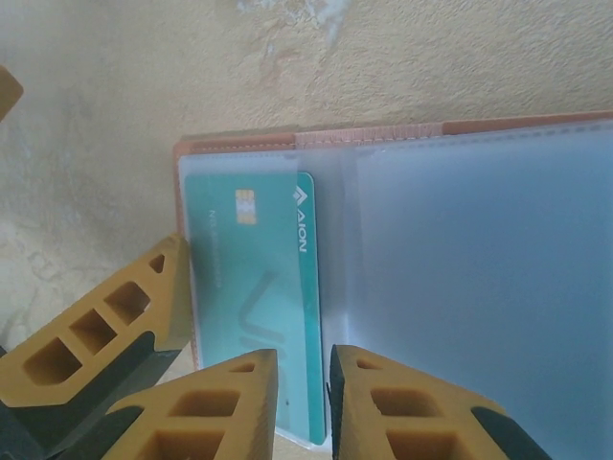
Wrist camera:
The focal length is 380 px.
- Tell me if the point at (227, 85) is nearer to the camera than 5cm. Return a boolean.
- False
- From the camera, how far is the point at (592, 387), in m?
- About 0.081m
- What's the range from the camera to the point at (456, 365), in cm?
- About 9.8cm
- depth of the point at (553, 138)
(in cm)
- About 7.8cm
